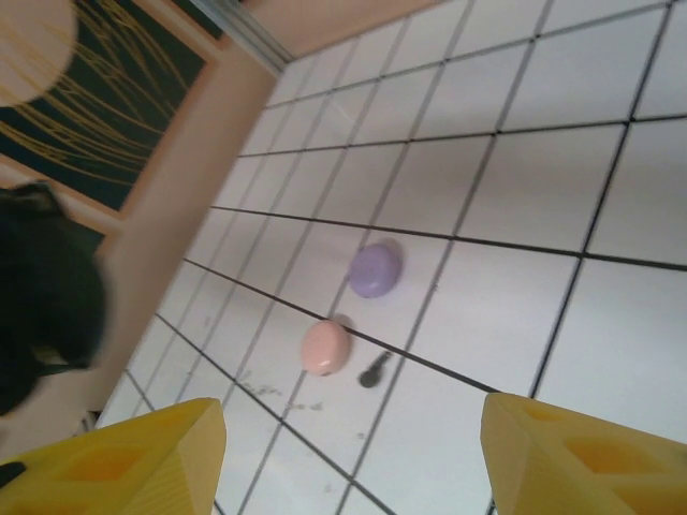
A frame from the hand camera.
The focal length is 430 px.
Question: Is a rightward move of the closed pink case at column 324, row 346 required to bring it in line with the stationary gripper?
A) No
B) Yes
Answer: B

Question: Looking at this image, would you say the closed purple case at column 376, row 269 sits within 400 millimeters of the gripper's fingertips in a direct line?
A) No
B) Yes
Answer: B

